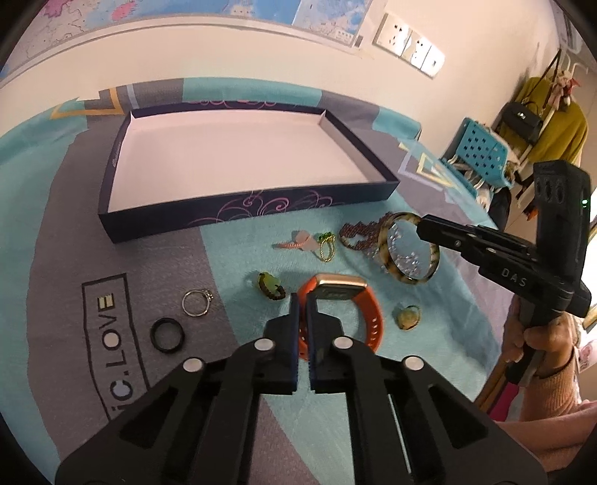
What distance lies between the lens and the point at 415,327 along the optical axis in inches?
6.64

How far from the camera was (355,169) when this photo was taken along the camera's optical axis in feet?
0.96

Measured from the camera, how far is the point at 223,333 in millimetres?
126

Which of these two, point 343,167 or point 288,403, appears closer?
point 288,403

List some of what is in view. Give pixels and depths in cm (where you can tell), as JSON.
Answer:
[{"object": "gold ring", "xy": [326, 247]}, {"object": "orange watch", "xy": [373, 320], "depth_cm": 14.8}, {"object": "blue basket", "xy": [481, 153], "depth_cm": 62.2}, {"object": "silver ring", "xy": [196, 302]}, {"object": "tortoiseshell bangle", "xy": [384, 243]}, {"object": "yellow ring", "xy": [408, 317]}]

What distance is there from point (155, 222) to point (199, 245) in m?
0.04

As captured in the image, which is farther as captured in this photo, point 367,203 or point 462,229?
point 367,203

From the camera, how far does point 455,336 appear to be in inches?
6.83

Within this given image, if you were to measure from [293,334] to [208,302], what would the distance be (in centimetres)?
7.3

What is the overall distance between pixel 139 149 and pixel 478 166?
3.257 ft

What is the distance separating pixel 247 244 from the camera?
171 millimetres

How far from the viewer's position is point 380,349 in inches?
5.85

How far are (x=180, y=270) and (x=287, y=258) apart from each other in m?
0.08

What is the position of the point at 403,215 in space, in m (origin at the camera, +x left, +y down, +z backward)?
(-0.087, -0.021, -0.180)

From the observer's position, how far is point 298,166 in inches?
9.89

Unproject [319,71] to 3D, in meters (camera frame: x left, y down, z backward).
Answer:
(-0.037, -0.321, -0.351)

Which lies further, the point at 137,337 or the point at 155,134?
the point at 155,134

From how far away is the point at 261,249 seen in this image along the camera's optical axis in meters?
0.17
